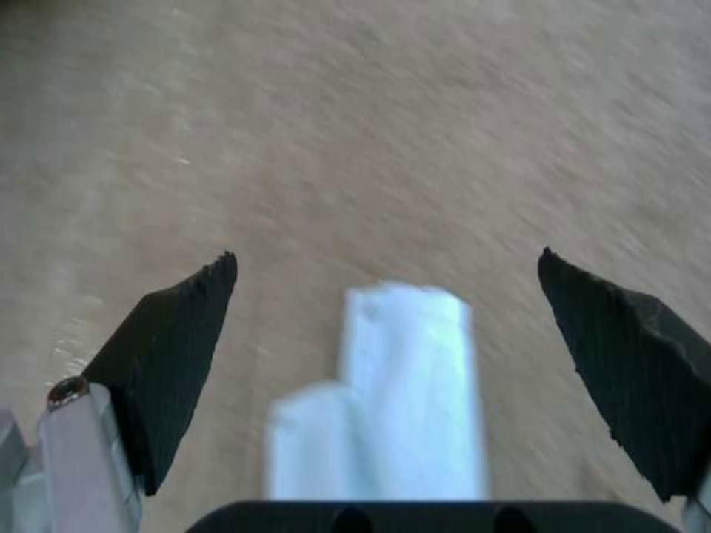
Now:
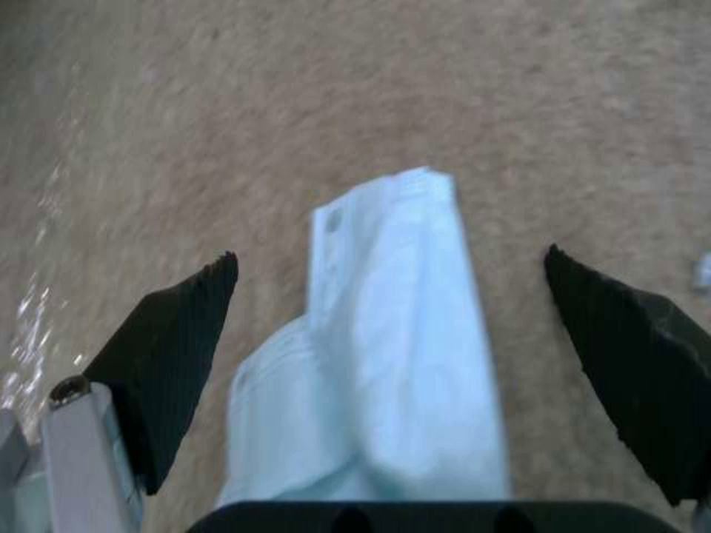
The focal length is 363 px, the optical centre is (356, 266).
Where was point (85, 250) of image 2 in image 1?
[133, 257]
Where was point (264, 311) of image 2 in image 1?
[297, 364]
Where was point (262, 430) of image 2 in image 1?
[296, 473]
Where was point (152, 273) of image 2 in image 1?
hidden
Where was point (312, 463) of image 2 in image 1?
hidden
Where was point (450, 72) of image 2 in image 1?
[475, 210]
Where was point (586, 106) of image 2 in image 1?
hidden
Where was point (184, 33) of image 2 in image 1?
[249, 84]
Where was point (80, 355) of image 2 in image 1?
hidden
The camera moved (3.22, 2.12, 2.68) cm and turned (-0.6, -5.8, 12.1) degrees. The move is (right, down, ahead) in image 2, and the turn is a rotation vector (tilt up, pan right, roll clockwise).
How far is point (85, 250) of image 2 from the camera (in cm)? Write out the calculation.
Match in image 1: (133, 257)
Lens distortion: small
Corrected for the turn = (133, 257) rotated by (0.6, 5.8, -12.1) degrees = (183, 294)
Disparity in x = 183 - 85 = 98 px
Pixels from centre = 183 - 356 = -173 px
Depth = (focal length * move right - pixels from centre * move ahead) / disparity = (363 * 3.22 - (-173) * 2.68) / 98 = (1168.86 - (-463.64)) / 98 = 1632.5 / 98 = 16.7 cm
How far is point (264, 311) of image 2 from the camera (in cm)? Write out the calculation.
Match in image 1: (297, 364)
Lens distortion: small, but non-square pixels can throw off triangulation
Depth ~ 13.5 cm
